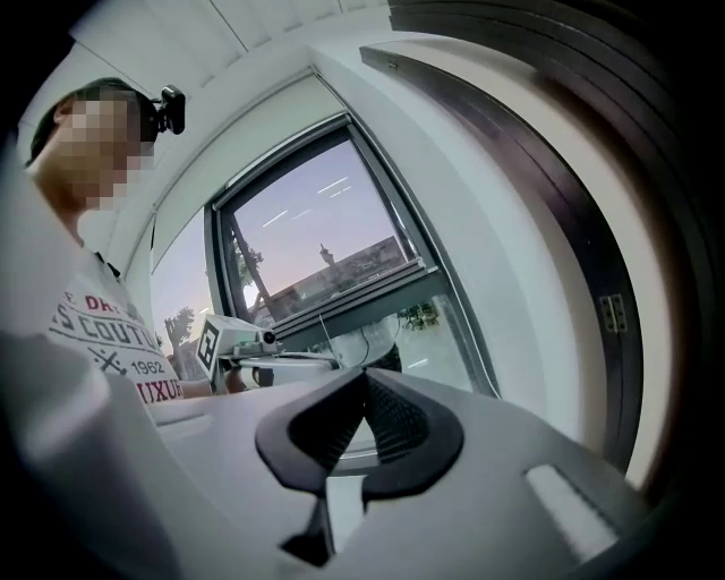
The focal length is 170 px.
Judging from the image, how far is the spot at x=212, y=227 from the spot at x=245, y=373 in inches?
Answer:
36.4 inches
How far off is the spot at x=411, y=148 from the spot at x=517, y=198 in inches?
Answer:
11.1 inches
Which is closer to the camera if you compare the spot at x=245, y=373 and the spot at x=411, y=190?
Answer:
the spot at x=245, y=373
What depth does the camera see the spot at x=517, y=198 at in inches?
Answer:
8.7 inches
Which lies at the greater depth: the spot at x=411, y=148 or the spot at x=414, y=410?
Answer:
the spot at x=411, y=148
